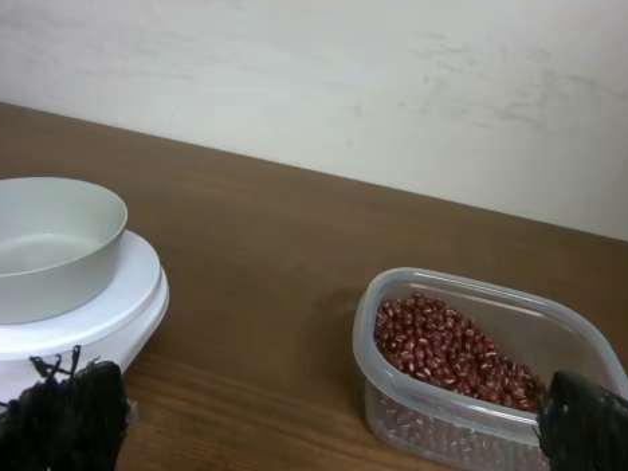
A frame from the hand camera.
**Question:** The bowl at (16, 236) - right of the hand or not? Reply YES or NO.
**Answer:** NO

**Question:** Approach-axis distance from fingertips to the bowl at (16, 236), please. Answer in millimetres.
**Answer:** 212

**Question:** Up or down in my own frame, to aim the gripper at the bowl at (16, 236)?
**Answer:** down

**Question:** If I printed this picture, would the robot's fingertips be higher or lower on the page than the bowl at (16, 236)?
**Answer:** lower

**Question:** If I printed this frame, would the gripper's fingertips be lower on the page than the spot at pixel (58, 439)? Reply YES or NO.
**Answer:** NO

